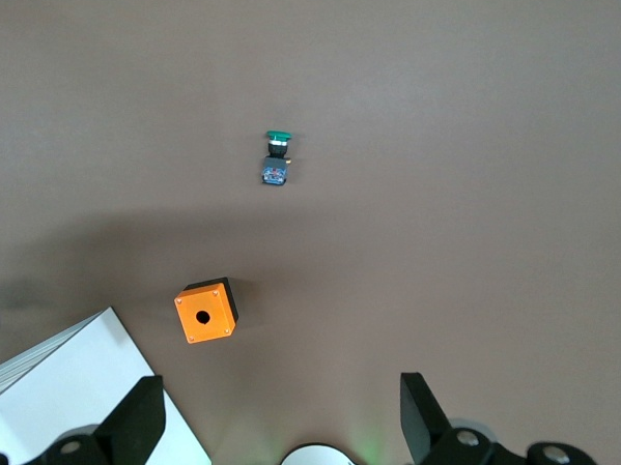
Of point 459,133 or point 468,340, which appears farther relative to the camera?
point 468,340

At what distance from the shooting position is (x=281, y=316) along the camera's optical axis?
683 millimetres

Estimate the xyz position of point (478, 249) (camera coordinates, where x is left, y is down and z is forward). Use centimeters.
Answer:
(-27.3, 2.7, 65.1)

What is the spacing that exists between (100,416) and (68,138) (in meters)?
0.42

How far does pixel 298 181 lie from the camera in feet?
2.08

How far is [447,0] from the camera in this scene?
0.57 m

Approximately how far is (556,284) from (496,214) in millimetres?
161

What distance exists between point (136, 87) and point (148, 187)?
0.15 m

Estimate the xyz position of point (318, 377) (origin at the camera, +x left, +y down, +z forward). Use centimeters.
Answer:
(-1.5, 25.7, 70.6)

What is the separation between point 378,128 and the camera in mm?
614

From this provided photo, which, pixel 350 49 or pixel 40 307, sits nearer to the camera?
pixel 350 49

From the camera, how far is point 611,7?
0.57 metres

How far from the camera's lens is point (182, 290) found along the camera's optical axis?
66.7 cm

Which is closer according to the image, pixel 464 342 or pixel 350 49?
pixel 350 49

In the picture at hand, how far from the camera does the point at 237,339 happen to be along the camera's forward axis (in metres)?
0.69

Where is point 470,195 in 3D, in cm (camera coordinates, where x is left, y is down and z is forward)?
(-25.2, -5.9, 63.3)

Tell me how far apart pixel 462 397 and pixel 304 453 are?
0.30 meters

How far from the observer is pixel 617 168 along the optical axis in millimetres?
618

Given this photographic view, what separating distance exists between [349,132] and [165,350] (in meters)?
0.49

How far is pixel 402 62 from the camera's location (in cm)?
59.3

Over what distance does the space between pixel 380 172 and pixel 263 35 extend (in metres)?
0.27
